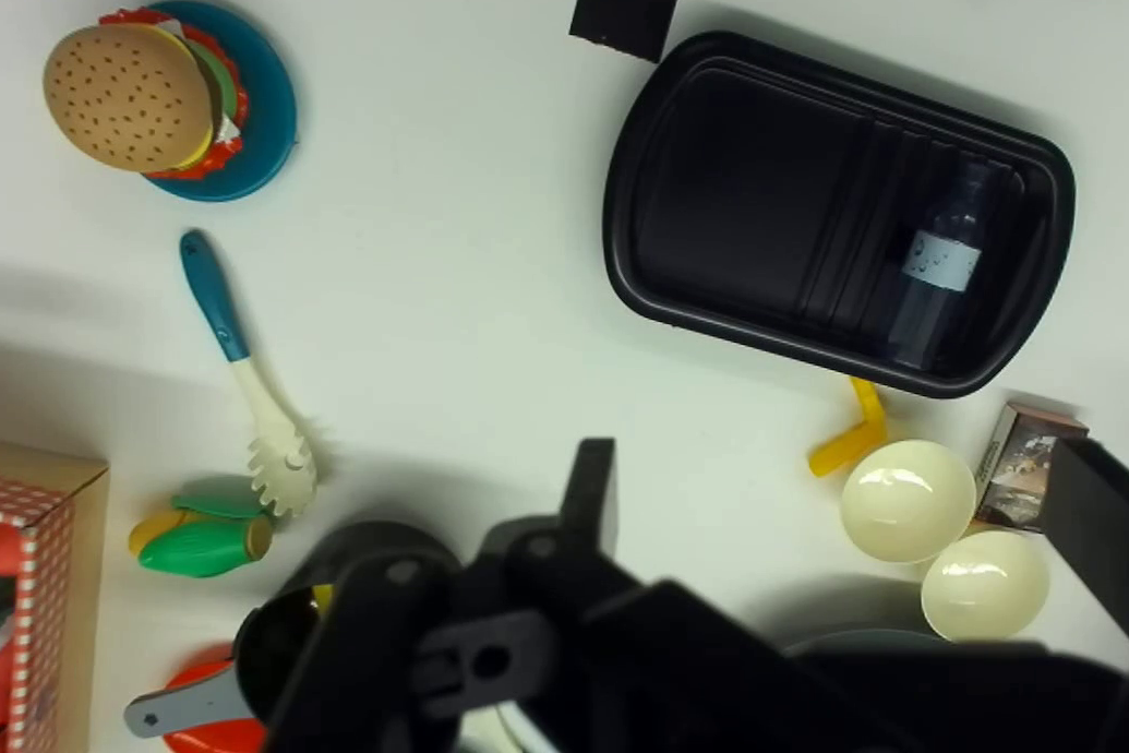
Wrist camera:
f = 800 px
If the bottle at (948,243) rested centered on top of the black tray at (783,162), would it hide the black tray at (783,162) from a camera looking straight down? no
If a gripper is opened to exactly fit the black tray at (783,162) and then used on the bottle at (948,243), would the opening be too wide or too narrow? too wide
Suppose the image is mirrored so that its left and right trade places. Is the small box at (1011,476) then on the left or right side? left
